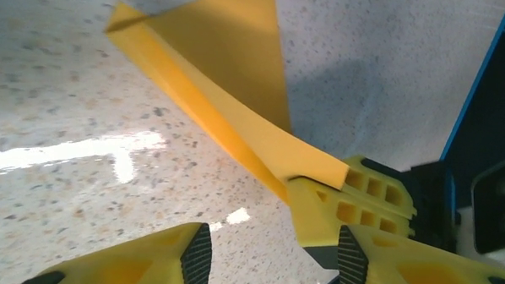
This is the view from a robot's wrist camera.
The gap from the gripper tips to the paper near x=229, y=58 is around nine centimetres.
